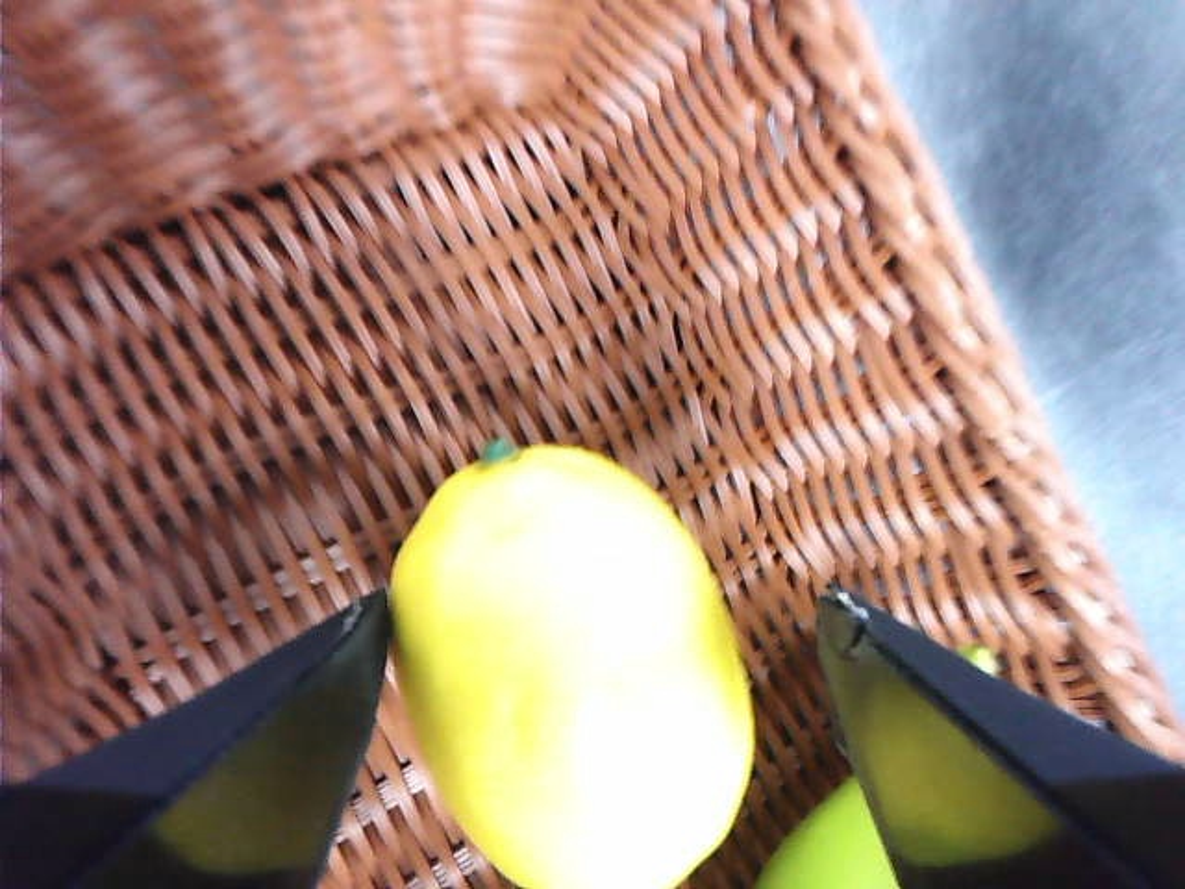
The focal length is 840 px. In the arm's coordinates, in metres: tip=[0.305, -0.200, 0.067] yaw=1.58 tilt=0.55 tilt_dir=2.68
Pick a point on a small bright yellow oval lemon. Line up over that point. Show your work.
Small bright yellow oval lemon: at (565, 669)
Spot straight below the gripper: (606, 615)
Gap right in the image: about -0.009 m
Gap up in the image: about -0.007 m
Image right, in the arm's axes = (cos(yaw), sin(yaw)) = (cos(1.58), sin(1.58)) = (-0.009, 1.000)
Image up, in the arm's axes = (-sin(yaw), cos(yaw)) = (-1.000, -0.009)
Move = gap right * image right + gap up * image up = -0.009 * (-0.009, 1.000) + (-0.007) * (-1.000, -0.009) = (0.007, -0.009) m
New position = tip + move = (0.305, -0.200) + (0.007, -0.009) = (0.312, -0.209) m
Distance to move = sqrt(0.007^2 + (-0.009)^2) = 0.011 m
Lined up before the move (within 0.02 m)? 0.011 < 0.02, so yes
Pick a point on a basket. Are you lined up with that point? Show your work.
Basket: at (558, 243)
Spot straight below the gripper: (606, 615)
Gap right in the image: about 0.001 m
Gap up in the image: about 0.077 m
Image right, in the arm's axes = (cos(yaw), sin(yaw)) = (cos(1.58), sin(1.58)) = (-0.009, 1.000)
Image up, in the arm's axes = (-sin(yaw), cos(yaw)) = (-1.000, -0.009)
Move = gap right * image right + gap up * image up = 0.001 * (-0.009, 1.000) + 0.077 * (-1.000, -0.009) = (-0.077, 0.000) m
New position = tip + move = (0.305, -0.200) + (-0.077, 0.000) = (0.228, -0.200) m
Distance to move = sqrt((-0.077)^2 + 0.000^2) = 0.077 m
Lined up (within 0.02 m)? 0.077 >= 0.02, so no
